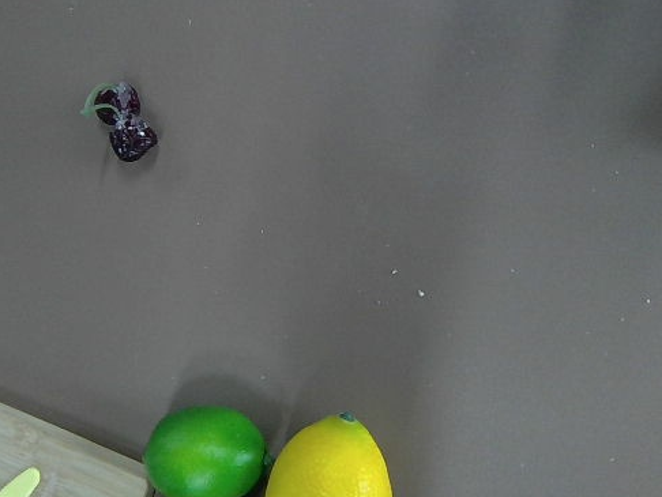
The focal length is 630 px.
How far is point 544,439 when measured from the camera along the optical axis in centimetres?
35.7

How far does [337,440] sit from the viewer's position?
0.335m

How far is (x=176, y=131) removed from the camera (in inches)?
15.25

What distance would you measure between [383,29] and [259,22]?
7.5 cm

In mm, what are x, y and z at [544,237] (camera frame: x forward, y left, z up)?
(352, -117, 6)

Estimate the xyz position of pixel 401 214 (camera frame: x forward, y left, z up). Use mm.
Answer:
(365, -40, 20)

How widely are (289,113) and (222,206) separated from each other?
0.229 feet

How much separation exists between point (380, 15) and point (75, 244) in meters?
0.239

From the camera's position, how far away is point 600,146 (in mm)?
345

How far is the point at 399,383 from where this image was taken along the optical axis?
0.369 m

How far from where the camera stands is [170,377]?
0.394 meters

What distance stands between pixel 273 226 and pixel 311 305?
2.07 inches

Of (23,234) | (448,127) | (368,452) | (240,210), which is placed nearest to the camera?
(368,452)

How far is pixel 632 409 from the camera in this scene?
348 mm

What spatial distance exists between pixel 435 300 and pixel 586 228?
0.090 metres

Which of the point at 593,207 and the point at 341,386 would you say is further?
the point at 341,386

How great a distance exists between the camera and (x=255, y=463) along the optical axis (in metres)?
0.352

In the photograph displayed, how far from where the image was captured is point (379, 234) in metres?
0.368

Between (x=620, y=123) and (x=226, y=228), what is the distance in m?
0.230

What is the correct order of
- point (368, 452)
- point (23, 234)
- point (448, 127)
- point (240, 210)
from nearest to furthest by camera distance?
point (368, 452) < point (448, 127) < point (240, 210) < point (23, 234)

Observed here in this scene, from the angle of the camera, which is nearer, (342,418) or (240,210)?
(342,418)

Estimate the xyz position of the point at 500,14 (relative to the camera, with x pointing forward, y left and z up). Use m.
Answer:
(0.351, -0.095, 0.131)
